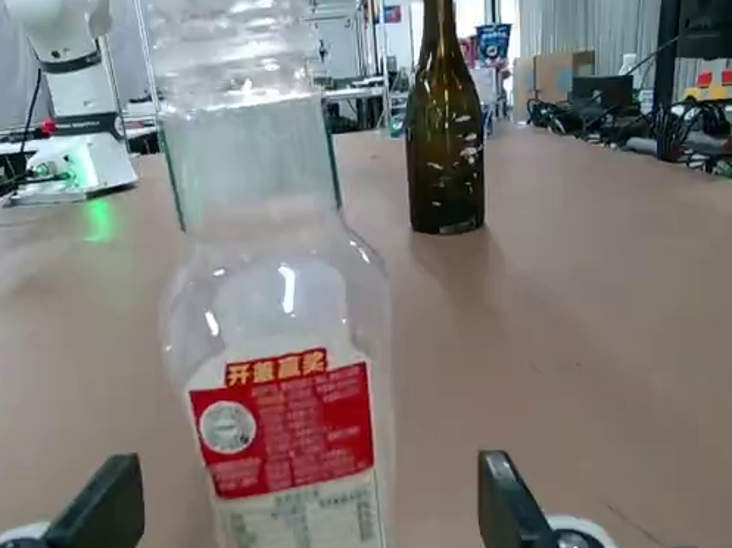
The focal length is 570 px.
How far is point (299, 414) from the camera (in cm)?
12.9
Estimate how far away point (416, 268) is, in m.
0.53
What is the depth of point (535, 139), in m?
1.27
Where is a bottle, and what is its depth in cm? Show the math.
Location: (444, 111)
Edge pixels: (413, 89), (474, 89)
Span in pixels = 474 - 413 = 61 px
True span ≈ 6.5 cm
Distance from the camera = focal length × true span / span in pixels = 570 × 6.5 / 61 = 60.7 cm
